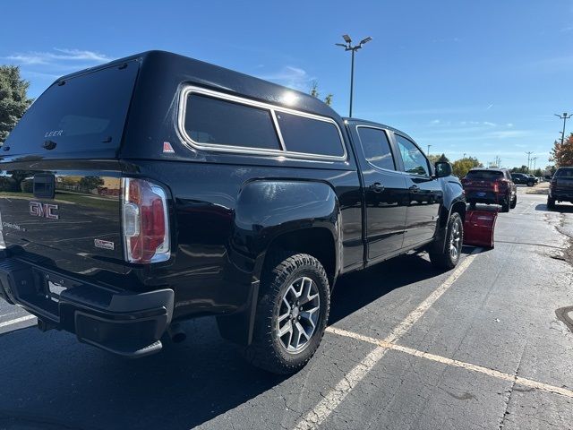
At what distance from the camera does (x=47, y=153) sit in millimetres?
2717

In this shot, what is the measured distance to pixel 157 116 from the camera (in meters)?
2.30

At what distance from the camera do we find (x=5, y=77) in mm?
30516

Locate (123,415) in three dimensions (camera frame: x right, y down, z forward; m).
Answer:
(-1.03, 1.26, 2.57)

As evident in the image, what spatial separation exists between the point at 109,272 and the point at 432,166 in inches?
191

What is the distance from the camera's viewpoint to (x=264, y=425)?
8.20 feet

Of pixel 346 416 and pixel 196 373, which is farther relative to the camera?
pixel 196 373

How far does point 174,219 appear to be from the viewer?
7.25 ft

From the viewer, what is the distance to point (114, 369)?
3.14 metres

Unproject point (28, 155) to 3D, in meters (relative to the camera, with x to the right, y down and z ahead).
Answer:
(-1.82, -0.42, 2.86)

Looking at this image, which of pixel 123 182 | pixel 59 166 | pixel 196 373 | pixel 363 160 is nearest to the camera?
pixel 123 182

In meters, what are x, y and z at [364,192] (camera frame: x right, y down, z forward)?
(0.74, -0.22, 3.86)

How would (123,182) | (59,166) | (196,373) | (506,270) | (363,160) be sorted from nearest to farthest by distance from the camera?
(123,182), (59,166), (196,373), (363,160), (506,270)

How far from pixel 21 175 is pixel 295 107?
210 centimetres

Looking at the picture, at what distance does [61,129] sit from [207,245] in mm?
1417

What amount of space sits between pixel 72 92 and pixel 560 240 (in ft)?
33.5

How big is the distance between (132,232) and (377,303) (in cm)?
331

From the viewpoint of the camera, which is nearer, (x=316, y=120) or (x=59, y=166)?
(x=59, y=166)

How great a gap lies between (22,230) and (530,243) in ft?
30.5

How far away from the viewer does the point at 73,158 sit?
2.43 metres

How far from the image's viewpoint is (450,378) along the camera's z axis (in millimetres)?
3057

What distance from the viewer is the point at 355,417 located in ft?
8.50
